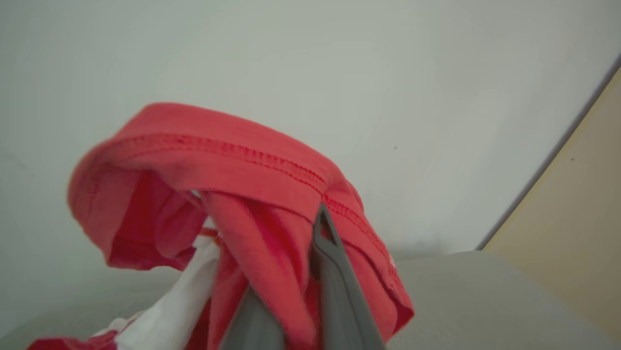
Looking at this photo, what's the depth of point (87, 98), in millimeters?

214 millimeters

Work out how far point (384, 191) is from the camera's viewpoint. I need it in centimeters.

43.2 centimeters

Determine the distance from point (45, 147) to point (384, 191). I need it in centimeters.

45.1 centimeters

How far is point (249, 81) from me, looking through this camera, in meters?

0.259 meters

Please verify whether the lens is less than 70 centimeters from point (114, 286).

yes

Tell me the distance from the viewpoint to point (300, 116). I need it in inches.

11.8 inches

